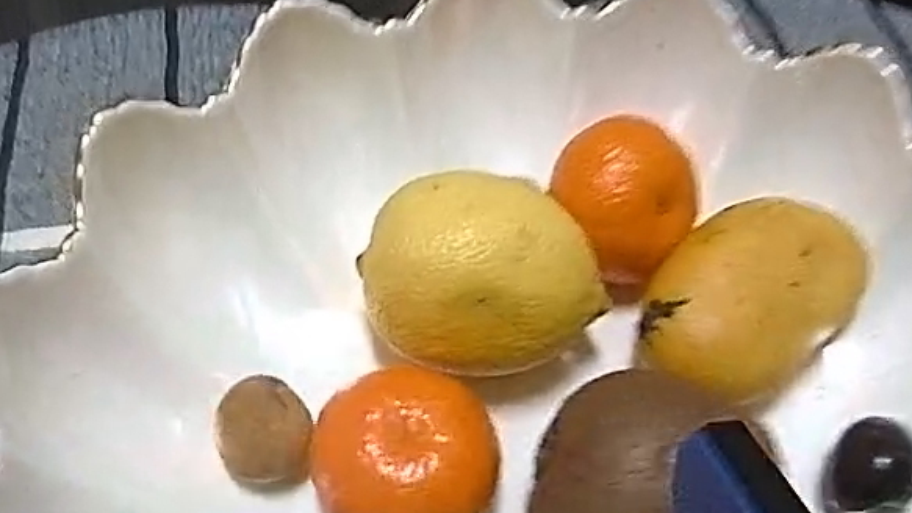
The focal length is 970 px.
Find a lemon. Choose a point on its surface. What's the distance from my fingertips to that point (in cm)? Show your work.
Where the fingertips would meet: pixel (327, 420), depth ≈ 13.1 cm
Lemon: pixel (481, 276), depth ≈ 22.9 cm
Ahead = object depth − fingertip depth = 22.9 − 13.1 = 9.8 cm
Right of the fingertips ≈ 3.7 cm
Down from the fingertips ≈ -0.9 cm
Total distance = √(ahead² + right² + down²) = √(9.8² + 3.7² + (-0.9)²) = 10.5 cm
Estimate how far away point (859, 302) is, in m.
0.256
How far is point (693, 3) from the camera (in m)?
0.280
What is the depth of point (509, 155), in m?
0.294
